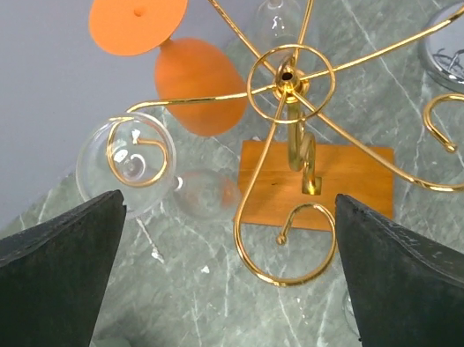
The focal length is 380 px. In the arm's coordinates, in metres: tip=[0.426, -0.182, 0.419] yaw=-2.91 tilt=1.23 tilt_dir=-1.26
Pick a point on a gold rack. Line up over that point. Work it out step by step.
Gold rack: at (288, 87)
Spot straight below the gripper: (298, 263)
Offset right in the picture: about 0.020 m (as if seen from straight overhead; perspective puts the point's pixel left of the landing spot)
Offset up in the picture: about 0.087 m
Picture right, in the arm's axes = (cos(yaw), sin(yaw)) = (cos(-2.91), sin(-2.91)) = (-0.973, -0.230)
Picture up, in the arm's axes = (-sin(yaw), cos(yaw)) = (0.230, -0.973)
Move = offset right * picture right + offset up * picture up = 0.020 * (-0.973, -0.230) + 0.087 * (0.230, -0.973) = (0.001, -0.089) m
New position = tip + move = (0.426, -0.182) + (0.001, -0.089) = (0.427, -0.271) m
Length of the move = sqrt(0.001^2 + (-0.089)^2) = 0.089 m
Lined up to begin with (within 0.02 m)? 0.089 >= 0.02, so no
